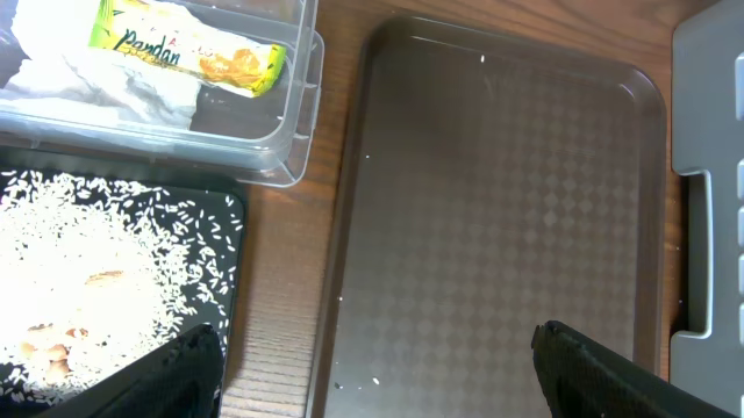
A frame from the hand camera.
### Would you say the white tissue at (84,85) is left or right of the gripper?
left

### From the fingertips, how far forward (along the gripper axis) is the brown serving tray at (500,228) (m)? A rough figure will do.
0.22 metres

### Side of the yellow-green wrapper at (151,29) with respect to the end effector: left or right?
left

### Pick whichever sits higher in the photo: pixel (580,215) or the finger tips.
pixel (580,215)

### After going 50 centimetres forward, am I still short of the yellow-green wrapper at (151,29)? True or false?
false

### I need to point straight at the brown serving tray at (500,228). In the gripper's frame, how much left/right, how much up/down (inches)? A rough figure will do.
4 inches right, 4 inches down

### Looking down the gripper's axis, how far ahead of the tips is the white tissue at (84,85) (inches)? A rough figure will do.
8 inches

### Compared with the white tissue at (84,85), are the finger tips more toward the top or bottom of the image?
bottom

